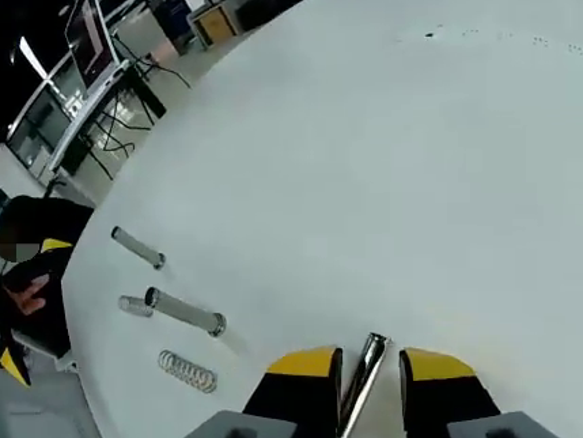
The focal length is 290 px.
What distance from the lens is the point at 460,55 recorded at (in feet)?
0.773

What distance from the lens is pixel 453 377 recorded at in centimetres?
7.0

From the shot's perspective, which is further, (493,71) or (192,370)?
(493,71)

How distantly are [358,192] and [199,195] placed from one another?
0.169 meters

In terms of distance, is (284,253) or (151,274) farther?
(151,274)

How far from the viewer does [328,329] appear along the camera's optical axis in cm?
14.2

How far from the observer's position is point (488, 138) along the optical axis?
0.525 feet

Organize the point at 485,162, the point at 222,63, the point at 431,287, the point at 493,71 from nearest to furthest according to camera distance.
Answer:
the point at 431,287 → the point at 485,162 → the point at 493,71 → the point at 222,63

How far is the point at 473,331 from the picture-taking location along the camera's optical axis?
0.104 meters

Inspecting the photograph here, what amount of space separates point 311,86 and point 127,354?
34.0 cm

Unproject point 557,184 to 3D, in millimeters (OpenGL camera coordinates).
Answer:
(155, 24, -116)

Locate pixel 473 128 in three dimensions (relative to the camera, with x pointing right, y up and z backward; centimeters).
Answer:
(12.7, 6.9, -17.1)

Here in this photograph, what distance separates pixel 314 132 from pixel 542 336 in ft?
0.754

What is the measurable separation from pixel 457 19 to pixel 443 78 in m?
0.207

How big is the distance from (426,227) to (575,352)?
0.107 metres

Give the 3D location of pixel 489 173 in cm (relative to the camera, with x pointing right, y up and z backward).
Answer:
(11.9, 3.0, -14.5)

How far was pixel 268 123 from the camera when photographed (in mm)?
302

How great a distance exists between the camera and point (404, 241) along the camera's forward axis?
149mm

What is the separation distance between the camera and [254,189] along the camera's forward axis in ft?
0.787

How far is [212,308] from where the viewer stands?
7.47 inches

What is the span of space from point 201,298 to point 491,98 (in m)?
0.276

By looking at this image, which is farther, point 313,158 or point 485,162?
point 313,158

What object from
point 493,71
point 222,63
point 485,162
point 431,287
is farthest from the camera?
point 222,63
